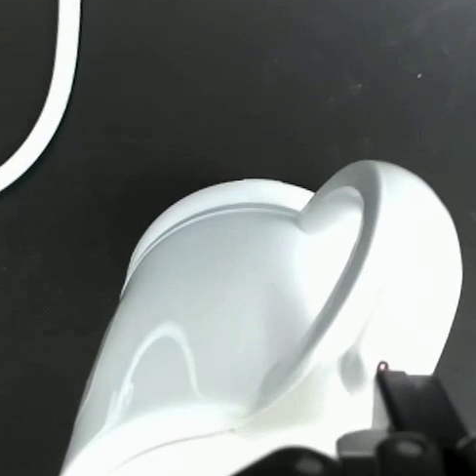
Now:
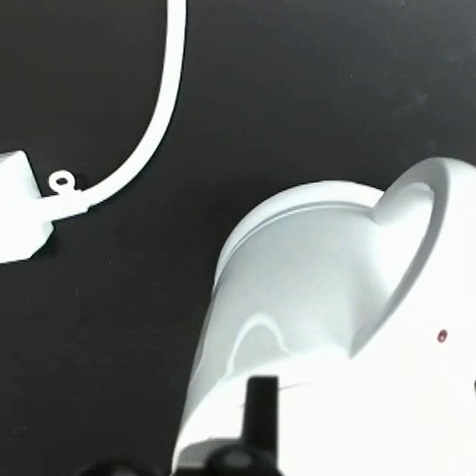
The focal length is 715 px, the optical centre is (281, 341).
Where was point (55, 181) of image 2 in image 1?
out of view
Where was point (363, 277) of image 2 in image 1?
[284, 297]
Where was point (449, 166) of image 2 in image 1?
[381, 171]
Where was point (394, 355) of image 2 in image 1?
[312, 402]
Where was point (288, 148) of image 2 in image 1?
[205, 141]
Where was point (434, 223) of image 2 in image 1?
[362, 240]
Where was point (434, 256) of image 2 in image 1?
[361, 281]
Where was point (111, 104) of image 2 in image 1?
out of view
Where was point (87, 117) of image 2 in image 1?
out of view
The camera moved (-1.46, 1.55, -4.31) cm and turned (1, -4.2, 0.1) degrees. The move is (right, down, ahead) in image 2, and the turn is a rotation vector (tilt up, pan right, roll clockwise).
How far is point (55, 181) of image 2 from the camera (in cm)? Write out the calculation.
Match in image 1: out of view, so can't triangulate
Depth by eye ≈ 38.0 cm
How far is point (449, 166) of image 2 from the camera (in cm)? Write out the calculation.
Match in image 1: (381, 171)
Lens distortion: small
Corrected for the turn = (381, 171) rotated by (-1, 4.2, -0.1) degrees = (434, 182)
Shift in y = 182 - 166 = 16 px
Pixels from centre = 182 - 341 = -159 px
Depth = (focal length · move down - pixels from centre · move ahead) / shift = (715 · 1.55 - (-159) · (-4.31)) / 16 = (1108.25 - 685.29) / 16 = 422.96 / 16 = 26.4 cm
